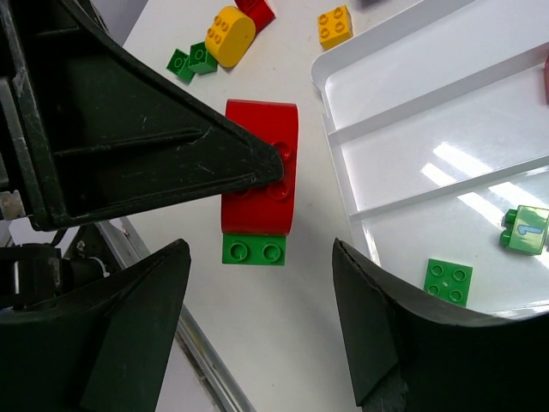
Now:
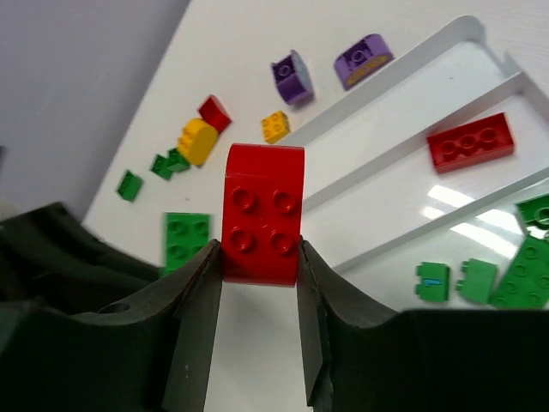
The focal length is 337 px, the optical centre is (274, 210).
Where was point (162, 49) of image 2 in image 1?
out of view
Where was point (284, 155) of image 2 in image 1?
moved
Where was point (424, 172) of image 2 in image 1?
[529, 100]
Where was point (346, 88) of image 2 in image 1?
out of view
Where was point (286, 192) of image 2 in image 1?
moved
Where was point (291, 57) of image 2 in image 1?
out of view
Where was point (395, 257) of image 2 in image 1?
[472, 198]
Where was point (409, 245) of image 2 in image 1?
[492, 187]
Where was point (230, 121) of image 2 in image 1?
[273, 16]
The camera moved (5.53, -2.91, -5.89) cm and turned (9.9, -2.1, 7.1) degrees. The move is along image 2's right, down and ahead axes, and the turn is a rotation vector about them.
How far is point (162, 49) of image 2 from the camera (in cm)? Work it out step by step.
In image 1: out of view, so can't triangulate
Estimated depth ≈ 67.1 cm
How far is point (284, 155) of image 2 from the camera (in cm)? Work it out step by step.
In image 1: it moved, so can't triangulate
Estimated depth ≈ 14.1 cm
